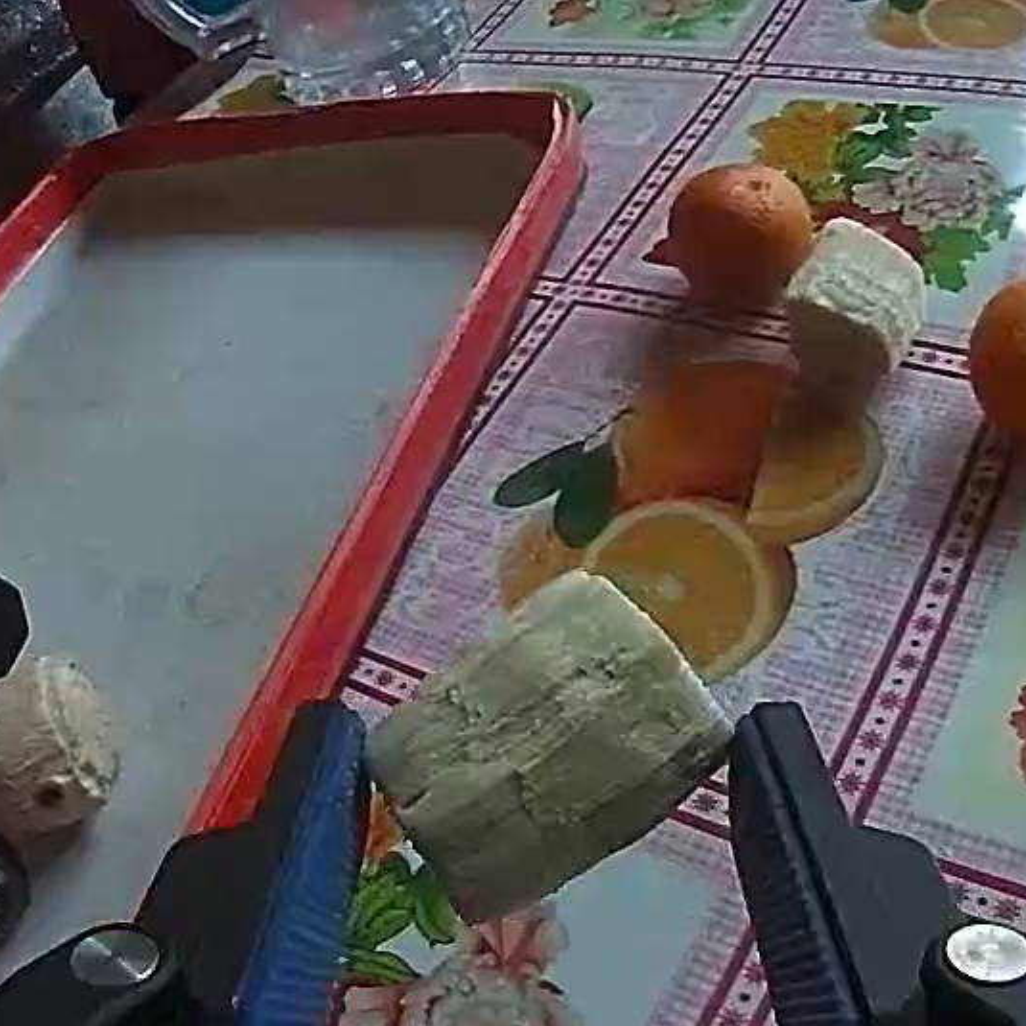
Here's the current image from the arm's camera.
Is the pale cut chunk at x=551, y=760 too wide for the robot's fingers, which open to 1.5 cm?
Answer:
yes
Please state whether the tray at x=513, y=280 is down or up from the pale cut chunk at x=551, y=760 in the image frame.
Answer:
up
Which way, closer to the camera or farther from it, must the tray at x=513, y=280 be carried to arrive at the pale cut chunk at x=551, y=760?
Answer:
closer
